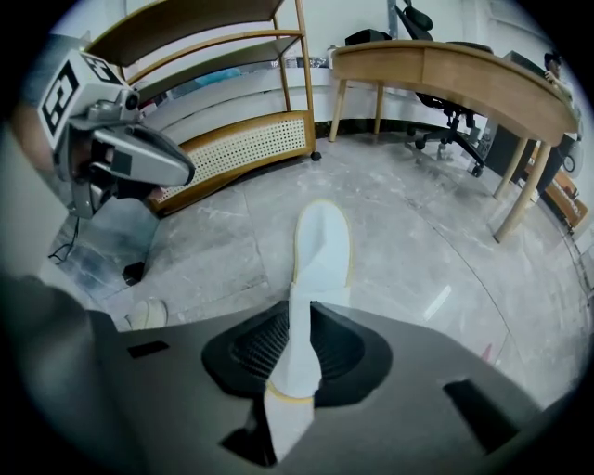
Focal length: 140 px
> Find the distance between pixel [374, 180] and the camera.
~41.0 cm.
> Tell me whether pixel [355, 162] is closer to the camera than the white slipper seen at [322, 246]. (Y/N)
N.
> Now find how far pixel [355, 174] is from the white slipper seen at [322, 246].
~34.3 cm.
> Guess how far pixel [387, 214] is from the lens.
~31.2 cm.
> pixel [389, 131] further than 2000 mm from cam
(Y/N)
N.
